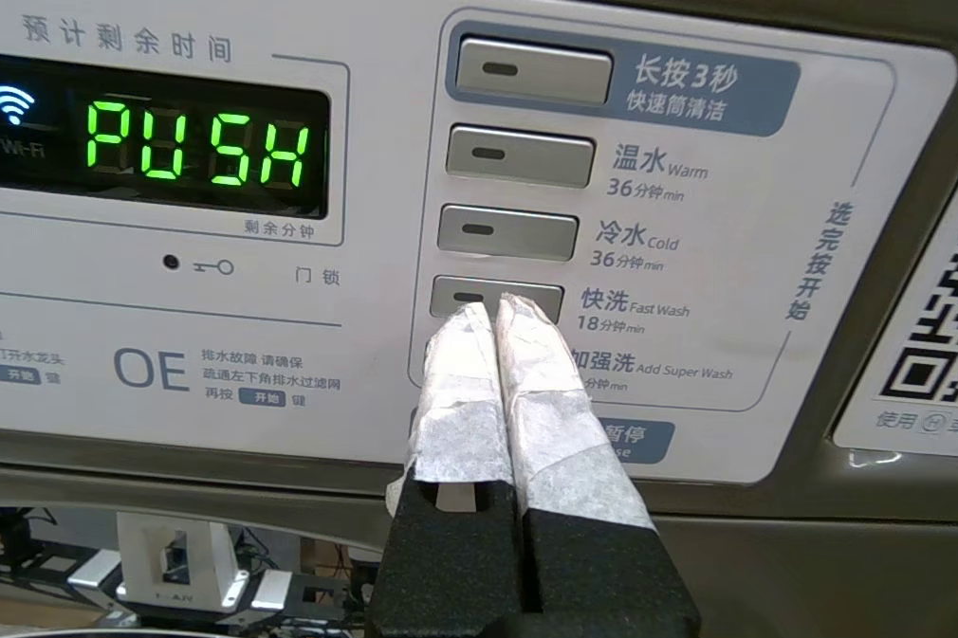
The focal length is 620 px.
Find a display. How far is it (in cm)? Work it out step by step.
Position in the image: (75, 129)
Edges: (125, 199), (139, 72)
Span in pixels = sqrt((139 - 125)^2 + (199 - 72)^2) = 128 px
Real span: about 2.6 cm
Distance from the camera = focal length * real span / span in pixels = 620 * 2.6 / 128 = 12.6 cm
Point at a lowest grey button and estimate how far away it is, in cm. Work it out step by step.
Position in the image: (513, 154)
Edges: (449, 148), (590, 164)
Span in pixels = sqrt((590 - 449)^2 + (164 - 148)^2) = 142 px
Real span: about 2.9 cm
Distance from the camera = focal length * real span / span in pixels = 620 * 2.9 / 142 = 12.7 cm
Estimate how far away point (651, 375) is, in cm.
15.5
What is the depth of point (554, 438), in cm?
9.2
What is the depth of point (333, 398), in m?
0.154
